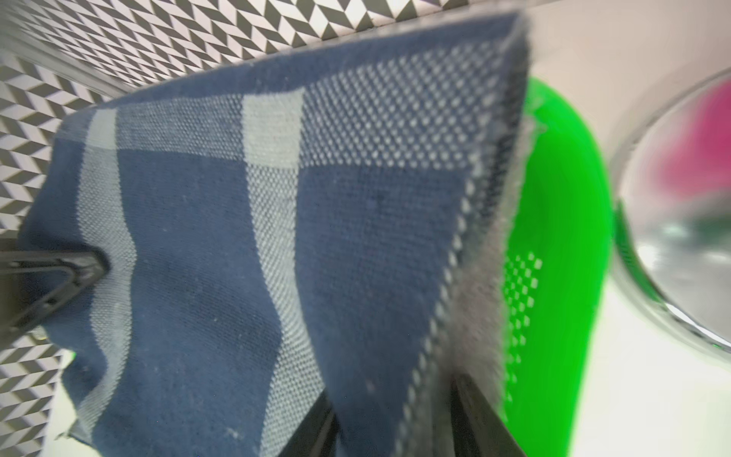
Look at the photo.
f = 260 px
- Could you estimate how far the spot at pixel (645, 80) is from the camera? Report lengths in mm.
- 161 mm
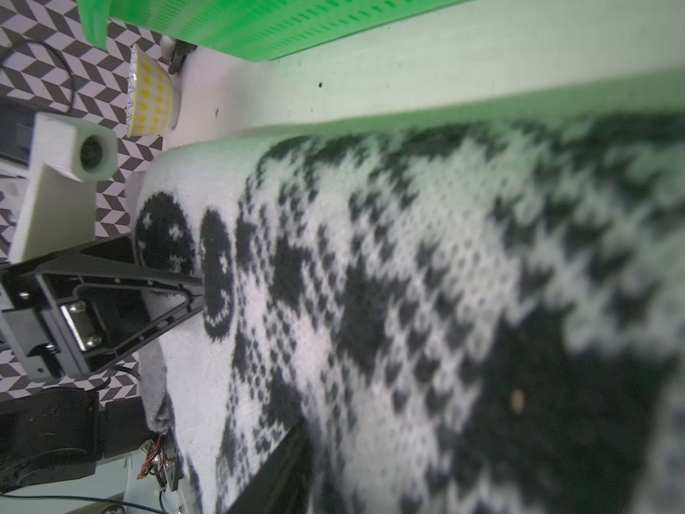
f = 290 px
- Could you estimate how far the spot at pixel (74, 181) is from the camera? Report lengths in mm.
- 190 mm
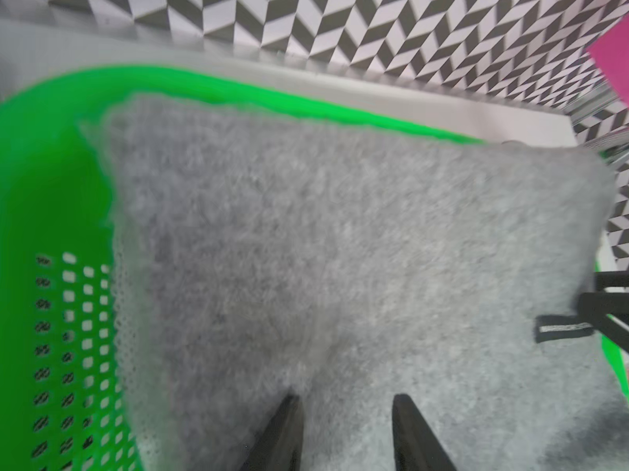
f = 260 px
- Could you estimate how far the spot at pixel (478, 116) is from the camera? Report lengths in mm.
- 417 mm
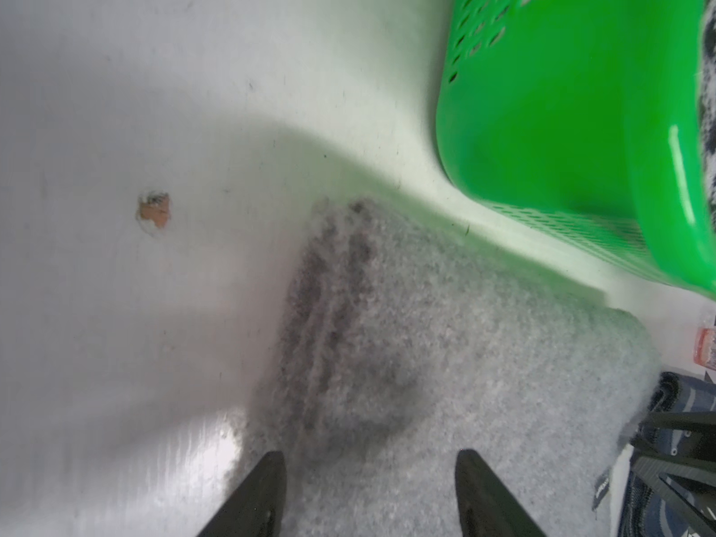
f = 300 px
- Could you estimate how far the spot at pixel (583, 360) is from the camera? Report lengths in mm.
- 177 mm
